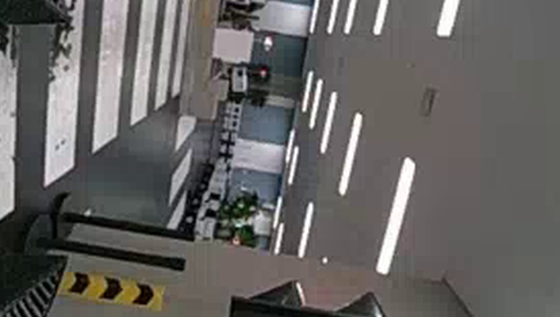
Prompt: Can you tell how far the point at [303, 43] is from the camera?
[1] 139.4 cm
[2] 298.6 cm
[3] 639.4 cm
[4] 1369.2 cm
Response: 4

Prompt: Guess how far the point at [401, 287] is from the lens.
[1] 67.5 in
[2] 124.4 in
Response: 2

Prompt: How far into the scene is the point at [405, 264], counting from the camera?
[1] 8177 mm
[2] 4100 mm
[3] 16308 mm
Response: 2

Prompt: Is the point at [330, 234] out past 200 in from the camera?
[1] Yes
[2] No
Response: 1

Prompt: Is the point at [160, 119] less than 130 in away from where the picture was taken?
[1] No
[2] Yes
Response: 1

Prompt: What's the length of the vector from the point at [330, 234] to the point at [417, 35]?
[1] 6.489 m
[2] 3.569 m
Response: 2

